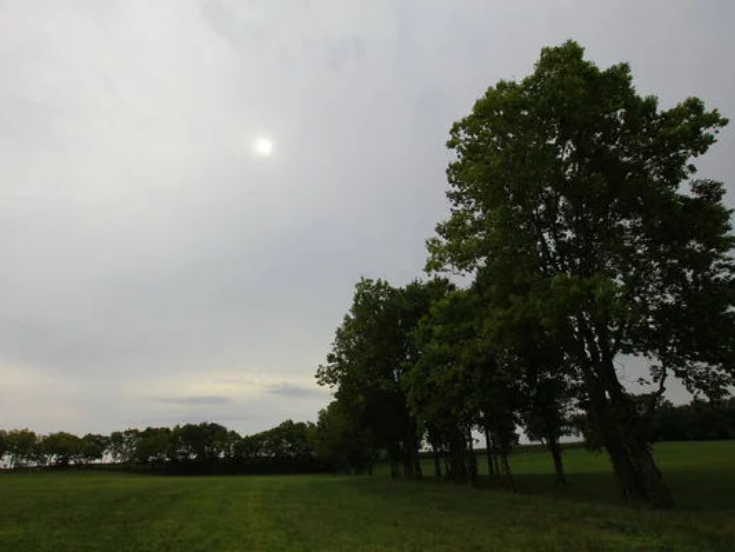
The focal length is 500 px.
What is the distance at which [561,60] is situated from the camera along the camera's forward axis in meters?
22.6

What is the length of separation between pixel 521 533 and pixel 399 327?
3600 centimetres

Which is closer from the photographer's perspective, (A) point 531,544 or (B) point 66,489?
(A) point 531,544

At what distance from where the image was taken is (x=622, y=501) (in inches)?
962

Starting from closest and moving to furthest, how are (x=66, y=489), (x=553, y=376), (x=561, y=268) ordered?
(x=561, y=268) → (x=553, y=376) → (x=66, y=489)

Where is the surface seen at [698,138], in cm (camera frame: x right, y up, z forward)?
(1468, 608, 2181)

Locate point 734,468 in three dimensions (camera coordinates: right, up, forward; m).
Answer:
(31.13, -16.33, 41.69)

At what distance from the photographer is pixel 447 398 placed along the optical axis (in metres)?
35.2

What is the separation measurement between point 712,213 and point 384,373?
34890 millimetres

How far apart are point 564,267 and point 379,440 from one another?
36959mm

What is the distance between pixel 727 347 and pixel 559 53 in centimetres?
1476

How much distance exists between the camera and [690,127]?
2079 centimetres

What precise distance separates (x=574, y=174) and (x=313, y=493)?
28.2 meters

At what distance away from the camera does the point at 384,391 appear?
50.1m

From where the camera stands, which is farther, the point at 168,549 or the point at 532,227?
the point at 532,227

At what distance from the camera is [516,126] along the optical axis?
22.9 m

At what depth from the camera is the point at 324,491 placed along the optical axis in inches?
1483

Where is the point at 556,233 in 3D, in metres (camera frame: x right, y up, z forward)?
(9.49, 2.10, 24.79)

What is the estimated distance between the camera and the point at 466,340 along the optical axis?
2933 cm

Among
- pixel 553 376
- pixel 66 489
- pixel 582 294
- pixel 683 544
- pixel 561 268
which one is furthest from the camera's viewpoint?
pixel 66 489

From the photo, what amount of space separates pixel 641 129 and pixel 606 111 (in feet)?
6.97

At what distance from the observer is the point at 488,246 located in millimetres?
24113

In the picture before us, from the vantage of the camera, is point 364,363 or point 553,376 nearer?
point 553,376
